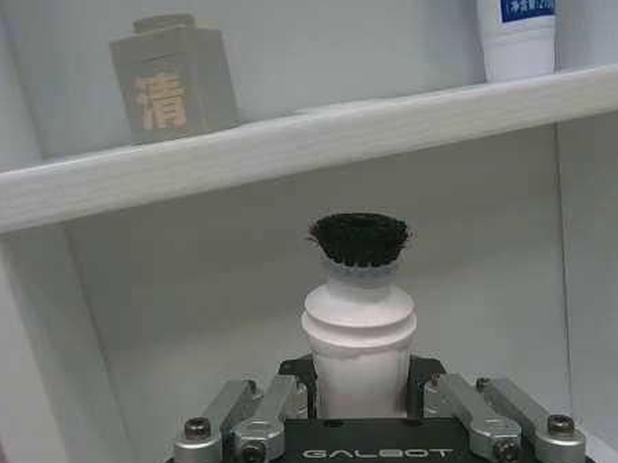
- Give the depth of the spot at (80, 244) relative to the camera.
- 25.4 cm
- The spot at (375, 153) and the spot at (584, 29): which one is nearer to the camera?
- The spot at (375, 153)
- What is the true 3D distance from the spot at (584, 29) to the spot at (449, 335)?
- 17.6 cm
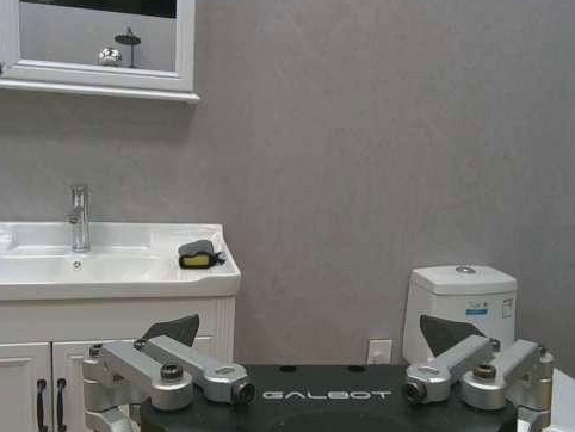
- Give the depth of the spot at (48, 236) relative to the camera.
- 131.2 cm
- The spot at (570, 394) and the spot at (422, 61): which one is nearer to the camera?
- The spot at (570, 394)
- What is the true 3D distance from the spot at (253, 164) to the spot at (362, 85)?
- 43.5 cm
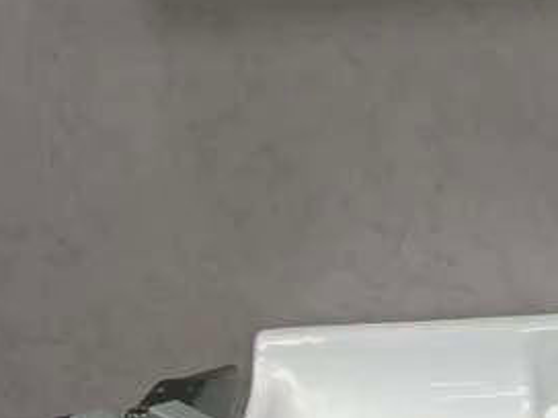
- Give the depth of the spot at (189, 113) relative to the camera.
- 61.3 cm
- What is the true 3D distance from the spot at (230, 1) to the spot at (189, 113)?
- 8.9 cm
